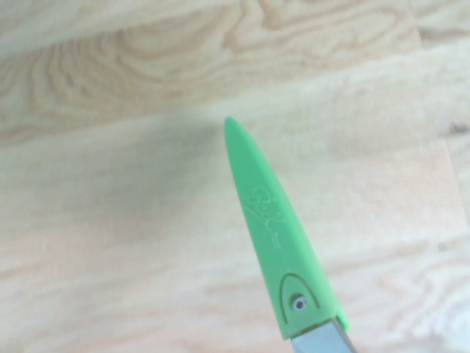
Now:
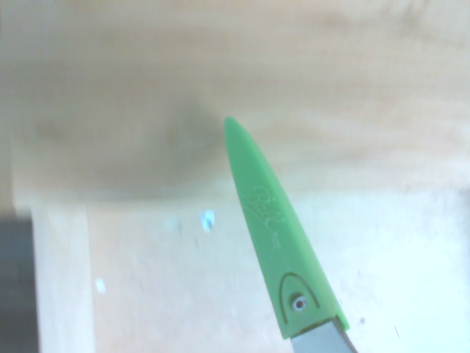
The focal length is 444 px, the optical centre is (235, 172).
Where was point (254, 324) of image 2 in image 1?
out of view
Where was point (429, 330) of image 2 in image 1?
out of view
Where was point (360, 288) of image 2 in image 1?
out of view
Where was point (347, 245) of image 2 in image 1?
out of view
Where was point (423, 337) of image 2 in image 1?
out of view
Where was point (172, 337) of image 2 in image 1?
out of view
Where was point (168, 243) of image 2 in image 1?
out of view
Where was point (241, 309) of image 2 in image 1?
out of view
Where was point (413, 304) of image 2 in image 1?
out of view
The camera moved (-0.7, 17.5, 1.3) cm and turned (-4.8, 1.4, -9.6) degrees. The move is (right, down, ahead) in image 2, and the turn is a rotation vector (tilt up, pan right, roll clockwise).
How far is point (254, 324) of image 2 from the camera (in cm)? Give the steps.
In image 1: out of view, so can't triangulate
Depth by eye: about 43.0 cm
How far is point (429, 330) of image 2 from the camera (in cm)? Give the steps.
In image 1: out of view, so can't triangulate
Depth by eye: about 43.5 cm
